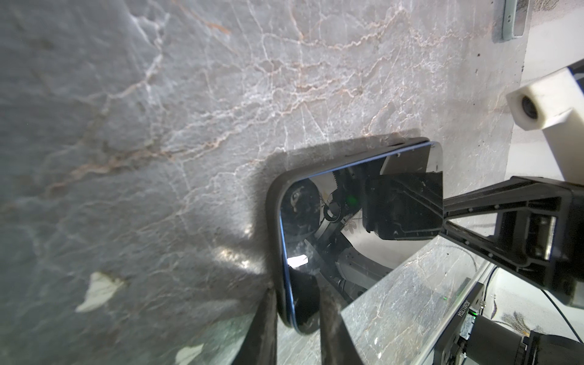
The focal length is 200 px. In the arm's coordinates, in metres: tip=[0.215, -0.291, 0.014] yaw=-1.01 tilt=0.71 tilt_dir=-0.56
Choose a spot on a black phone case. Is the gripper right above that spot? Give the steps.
Black phone case: pixel (290, 176)
Spot straight below the gripper: (297, 297)
Offset right in the image: about 0.002 m
Offset up in the image: about 0.052 m
Image right, in the arm's axes = (cos(yaw), sin(yaw)) = (cos(-1.01), sin(-1.01)) = (0.532, -0.847)
Image up, in the arm's axes = (-sin(yaw), cos(yaw)) = (0.847, 0.532)
Move = offset right * image right + offset up * image up = 0.002 * (0.532, -0.847) + 0.052 * (0.847, 0.532) = (0.045, 0.026) m
Target = tip + move = (0.215, -0.291) + (0.045, 0.026) = (0.260, -0.265) m
Distance to move = sqrt(0.045^2 + 0.026^2) = 0.052 m
Lined up (within 0.02 m)? 0.052 >= 0.02, so no
